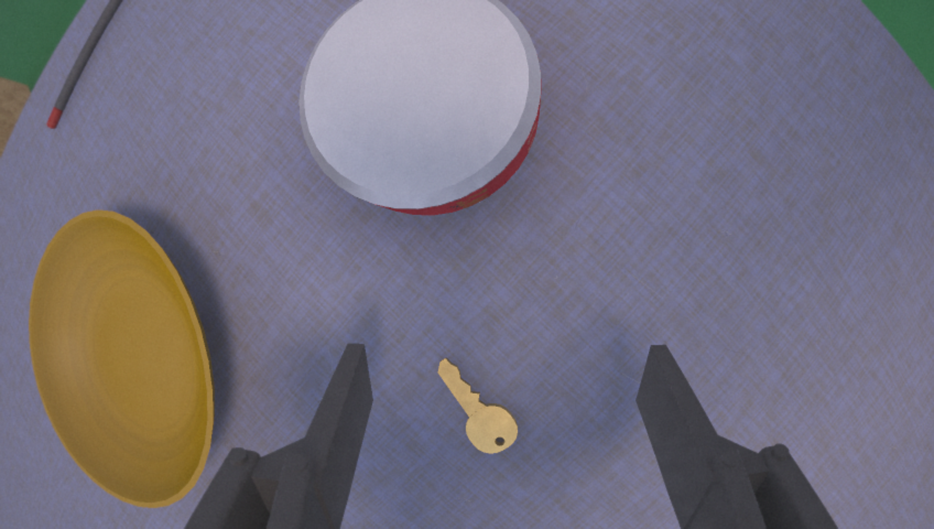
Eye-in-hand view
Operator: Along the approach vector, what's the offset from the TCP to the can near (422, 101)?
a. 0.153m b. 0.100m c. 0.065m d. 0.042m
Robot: d. 0.042m
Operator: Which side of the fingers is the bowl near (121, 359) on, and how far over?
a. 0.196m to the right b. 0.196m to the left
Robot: b. 0.196m to the left
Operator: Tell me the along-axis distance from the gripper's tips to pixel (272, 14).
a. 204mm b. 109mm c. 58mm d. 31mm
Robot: b. 109mm
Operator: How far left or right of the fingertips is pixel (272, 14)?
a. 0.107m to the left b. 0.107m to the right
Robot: a. 0.107m to the left
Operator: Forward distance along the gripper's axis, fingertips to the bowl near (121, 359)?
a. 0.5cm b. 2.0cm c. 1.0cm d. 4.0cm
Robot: d. 4.0cm
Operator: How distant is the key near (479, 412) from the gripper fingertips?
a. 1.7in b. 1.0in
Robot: a. 1.7in
